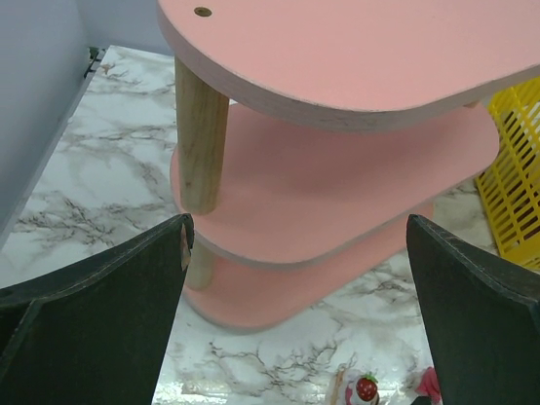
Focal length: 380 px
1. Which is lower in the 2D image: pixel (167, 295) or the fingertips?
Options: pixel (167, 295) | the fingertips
pixel (167, 295)
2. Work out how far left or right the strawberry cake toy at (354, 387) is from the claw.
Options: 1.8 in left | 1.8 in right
1.8 in right
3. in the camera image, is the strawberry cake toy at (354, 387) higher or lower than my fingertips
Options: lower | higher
lower
